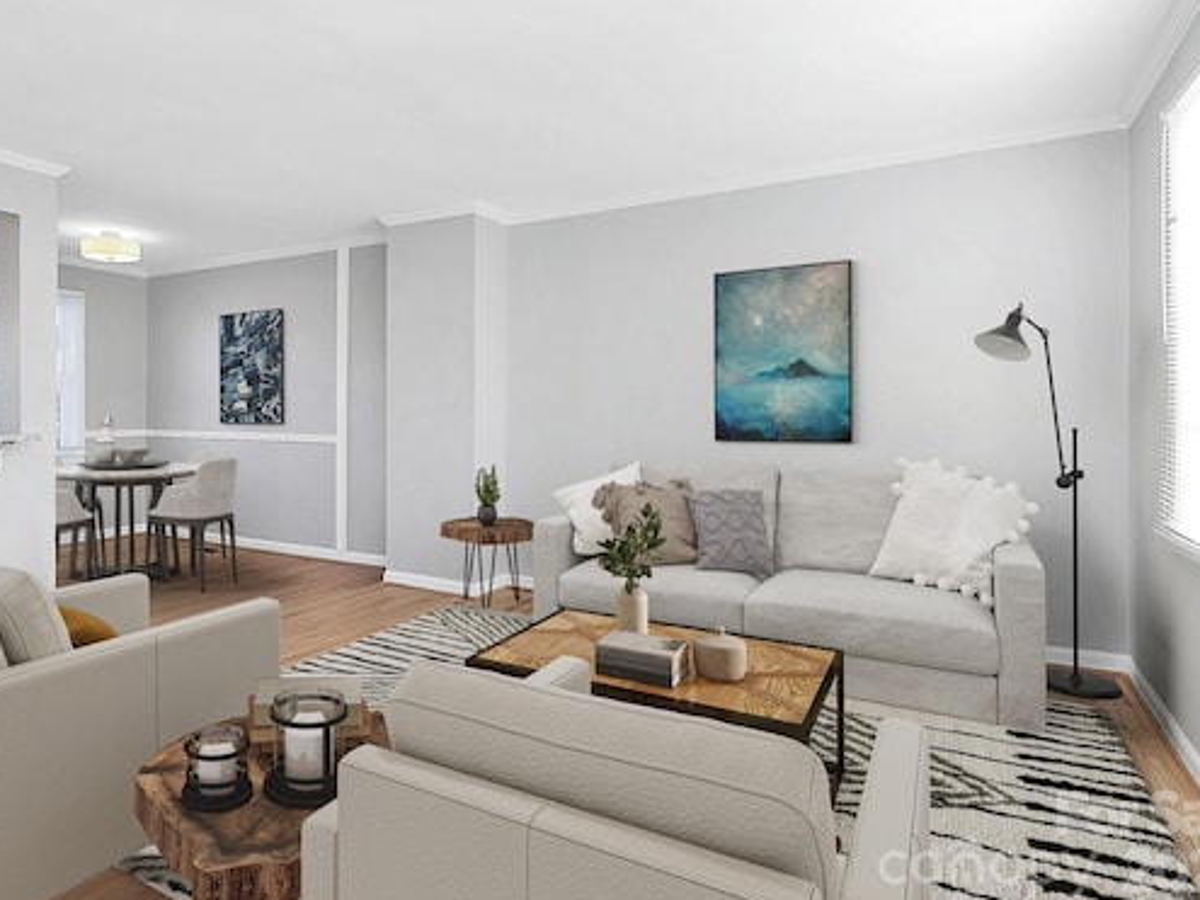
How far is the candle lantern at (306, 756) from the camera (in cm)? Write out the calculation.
Edge pixels: (306, 691), (306, 808)
Actual size ~ 23.1 cm
Size in pixels = 808 - 691 = 117 px
Focal length ~ 760 px
Distance = focal length * actual size / size in pixels = 760 * 23.1 / 117 = 150.1 cm
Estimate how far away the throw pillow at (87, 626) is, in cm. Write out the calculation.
Edge pixels: (58, 606), (116, 636)
Actual size ~ 17.1 cm
Size in pixels = sqrt((116 - 58)**2 + (636 - 606)**2) = 65 px
Distance = focal length * actual size / size in pixels = 760 * 17.1 / 65 = 199.9 cm
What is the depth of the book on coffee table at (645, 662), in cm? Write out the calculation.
Edge pixels: (594, 649), (686, 666)
Actual size ~ 27.8 cm
Size in pixels = sqrt((686 - 594)**2 + (666 - 649)**2) = 94 px
Distance = focal length * actual size / size in pixels = 760 * 27.8 / 94 = 224.8 cm
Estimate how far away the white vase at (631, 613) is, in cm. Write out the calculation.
Edge pixels: (637, 586), (637, 633)
Actual size ~ 16.3 cm
Size in pixels = 633 - 586 = 47 px
Distance = focal length * actual size / size in pixels = 760 * 16.3 / 47 = 263.6 cm
